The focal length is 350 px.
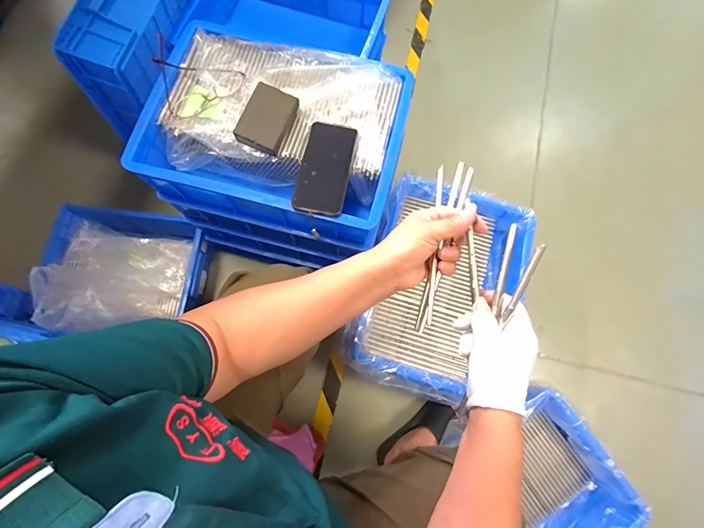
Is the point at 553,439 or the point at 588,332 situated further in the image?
the point at 588,332

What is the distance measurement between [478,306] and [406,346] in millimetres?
339

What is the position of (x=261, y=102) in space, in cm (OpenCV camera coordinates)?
(-14.5, -25.7, 55.6)

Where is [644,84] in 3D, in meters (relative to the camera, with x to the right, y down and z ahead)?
(0.875, -0.536, 1.042)

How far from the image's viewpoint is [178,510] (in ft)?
0.56

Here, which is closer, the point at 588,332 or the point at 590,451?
the point at 590,451

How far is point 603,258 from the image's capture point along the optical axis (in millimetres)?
903

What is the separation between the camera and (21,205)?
1.05 metres

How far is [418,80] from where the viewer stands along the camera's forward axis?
1.09 meters

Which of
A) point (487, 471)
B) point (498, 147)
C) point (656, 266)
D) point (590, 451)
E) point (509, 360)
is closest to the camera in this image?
point (487, 471)

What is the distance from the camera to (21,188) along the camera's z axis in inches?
40.15

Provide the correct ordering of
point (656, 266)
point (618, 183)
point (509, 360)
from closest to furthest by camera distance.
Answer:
1. point (509, 360)
2. point (656, 266)
3. point (618, 183)

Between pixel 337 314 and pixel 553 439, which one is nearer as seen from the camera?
pixel 337 314

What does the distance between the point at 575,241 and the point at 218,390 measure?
0.97 meters

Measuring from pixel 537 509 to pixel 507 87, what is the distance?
1.17 metres

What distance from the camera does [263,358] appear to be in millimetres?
373

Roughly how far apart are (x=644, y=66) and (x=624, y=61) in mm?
60

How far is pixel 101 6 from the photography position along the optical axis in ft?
2.04

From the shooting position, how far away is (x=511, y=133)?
1086 mm

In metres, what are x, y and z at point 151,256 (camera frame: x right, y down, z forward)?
(-0.459, -0.017, 0.797)

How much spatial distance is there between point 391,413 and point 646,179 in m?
0.89

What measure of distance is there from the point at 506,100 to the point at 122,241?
1161mm

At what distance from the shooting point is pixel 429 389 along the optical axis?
65.5 cm
